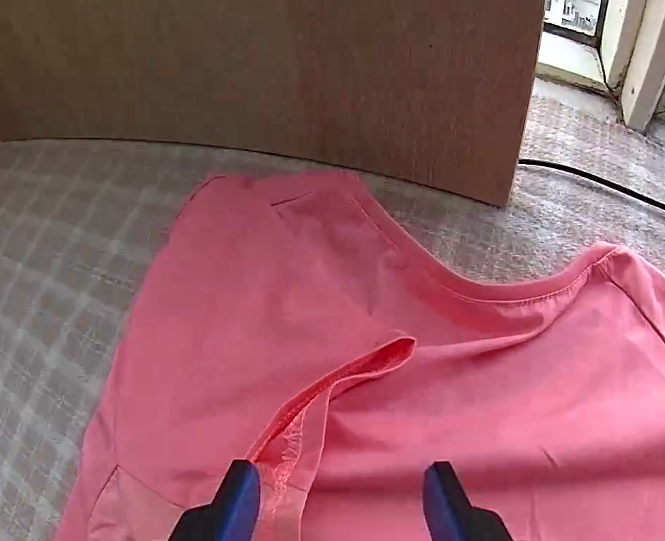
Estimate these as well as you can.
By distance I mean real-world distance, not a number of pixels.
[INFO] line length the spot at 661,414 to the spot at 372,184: 184 millimetres
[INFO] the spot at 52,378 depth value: 221 millimetres
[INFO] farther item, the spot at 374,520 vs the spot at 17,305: the spot at 17,305
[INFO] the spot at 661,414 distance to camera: 136 millimetres
